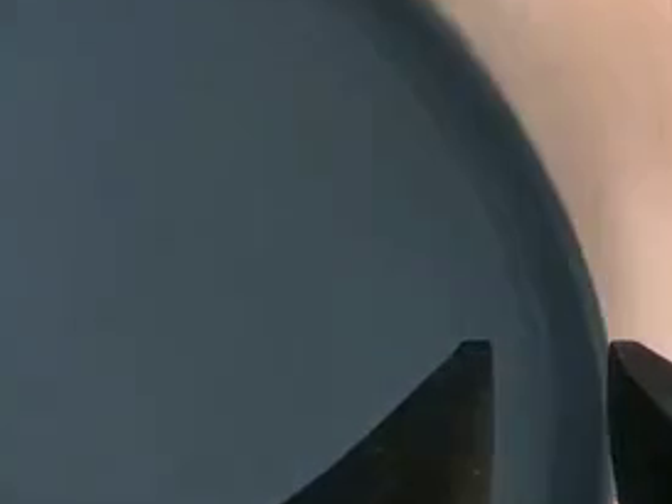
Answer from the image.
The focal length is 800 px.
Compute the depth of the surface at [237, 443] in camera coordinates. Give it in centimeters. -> approx. 18.9 cm
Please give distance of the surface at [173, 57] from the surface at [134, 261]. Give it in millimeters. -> approx. 46 mm
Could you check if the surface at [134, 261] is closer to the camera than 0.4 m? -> yes
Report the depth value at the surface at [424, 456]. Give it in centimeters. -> approx. 7.1 cm
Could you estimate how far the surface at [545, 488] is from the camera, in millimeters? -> approx. 169 mm
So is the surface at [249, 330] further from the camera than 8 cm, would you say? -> yes
